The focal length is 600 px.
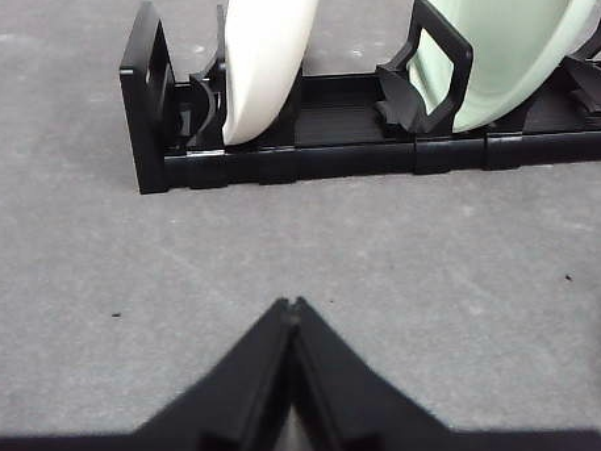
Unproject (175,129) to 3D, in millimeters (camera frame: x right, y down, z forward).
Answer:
(-82, -63, 386)

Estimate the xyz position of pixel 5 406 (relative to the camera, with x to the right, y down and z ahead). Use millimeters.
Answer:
(-117, 72, 240)

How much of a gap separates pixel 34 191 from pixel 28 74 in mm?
184

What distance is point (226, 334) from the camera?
0.886 feet

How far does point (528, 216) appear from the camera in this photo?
1.122 feet

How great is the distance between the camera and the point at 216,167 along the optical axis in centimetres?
35.4

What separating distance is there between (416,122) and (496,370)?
0.177 meters

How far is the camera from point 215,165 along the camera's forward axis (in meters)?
0.353

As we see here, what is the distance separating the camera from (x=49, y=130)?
417 mm

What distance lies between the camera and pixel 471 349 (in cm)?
26.6

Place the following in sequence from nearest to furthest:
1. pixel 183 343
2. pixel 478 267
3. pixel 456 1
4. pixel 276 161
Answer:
pixel 183 343
pixel 478 267
pixel 276 161
pixel 456 1

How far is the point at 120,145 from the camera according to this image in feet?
1.315

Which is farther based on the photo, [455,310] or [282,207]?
[282,207]

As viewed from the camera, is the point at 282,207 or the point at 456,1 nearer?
the point at 282,207

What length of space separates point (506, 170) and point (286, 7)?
18.7 centimetres

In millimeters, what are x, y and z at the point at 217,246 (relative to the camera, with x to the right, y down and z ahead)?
(-44, 11, 318)

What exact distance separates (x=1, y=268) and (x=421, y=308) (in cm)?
21.0

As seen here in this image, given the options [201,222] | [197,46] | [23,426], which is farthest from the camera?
[197,46]

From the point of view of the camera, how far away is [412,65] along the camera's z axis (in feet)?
1.473

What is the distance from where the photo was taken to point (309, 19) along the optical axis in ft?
0.919

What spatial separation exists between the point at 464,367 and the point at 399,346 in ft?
0.093

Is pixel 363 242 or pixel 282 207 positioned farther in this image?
pixel 282 207

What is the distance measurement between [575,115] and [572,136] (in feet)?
0.211
